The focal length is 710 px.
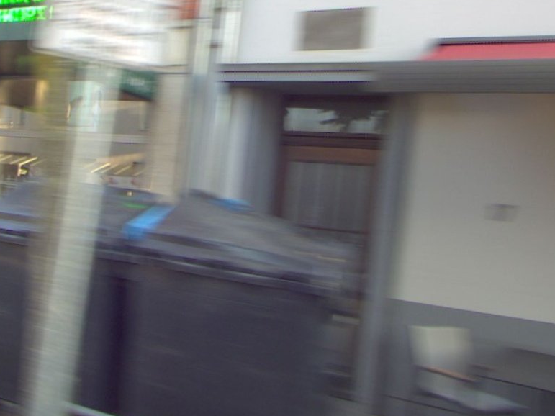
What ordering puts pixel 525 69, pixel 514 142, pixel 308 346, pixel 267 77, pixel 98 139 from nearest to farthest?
pixel 308 346 < pixel 525 69 < pixel 514 142 < pixel 267 77 < pixel 98 139

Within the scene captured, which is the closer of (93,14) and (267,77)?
(93,14)

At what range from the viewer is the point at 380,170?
21.5 ft

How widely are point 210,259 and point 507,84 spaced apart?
6.00 ft

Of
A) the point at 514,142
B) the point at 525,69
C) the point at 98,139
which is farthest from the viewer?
the point at 98,139

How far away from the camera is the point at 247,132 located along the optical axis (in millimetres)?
6697

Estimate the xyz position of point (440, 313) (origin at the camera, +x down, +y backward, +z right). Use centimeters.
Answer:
(82, -599, 129)

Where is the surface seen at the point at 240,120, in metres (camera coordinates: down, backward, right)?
(-0.80, -6.80, -0.36)

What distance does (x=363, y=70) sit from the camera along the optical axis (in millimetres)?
6029

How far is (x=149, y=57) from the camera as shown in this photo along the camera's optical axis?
234 cm

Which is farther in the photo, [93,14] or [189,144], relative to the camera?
[189,144]

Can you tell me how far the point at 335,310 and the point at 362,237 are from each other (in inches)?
118

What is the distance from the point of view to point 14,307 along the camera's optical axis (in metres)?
4.35

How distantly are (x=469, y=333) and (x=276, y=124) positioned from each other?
2.48m

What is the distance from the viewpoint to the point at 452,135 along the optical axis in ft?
20.0

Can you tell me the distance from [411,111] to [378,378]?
2165 millimetres

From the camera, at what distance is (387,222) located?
6176mm

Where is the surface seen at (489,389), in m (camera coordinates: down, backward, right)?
(1.37, -5.85, 1.63)

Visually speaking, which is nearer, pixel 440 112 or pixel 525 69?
pixel 525 69

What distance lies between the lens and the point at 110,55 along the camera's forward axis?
7.64ft

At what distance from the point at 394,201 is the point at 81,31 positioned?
4.20 meters

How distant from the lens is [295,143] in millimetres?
6838

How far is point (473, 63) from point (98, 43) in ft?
8.08
